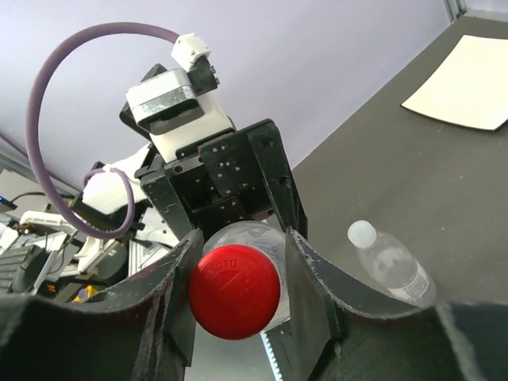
the red cap located at (235, 283) is the destination; in depth from the camera, the bottle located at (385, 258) goes closer
compared to the bottle, the red cap located at (235, 283) is more to the left in this shot.
